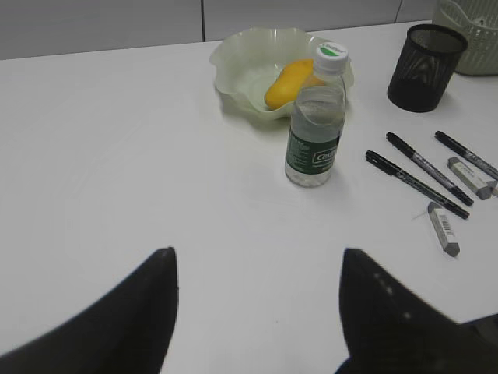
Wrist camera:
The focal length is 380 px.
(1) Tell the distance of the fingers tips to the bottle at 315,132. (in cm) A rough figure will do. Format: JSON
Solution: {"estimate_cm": 30}
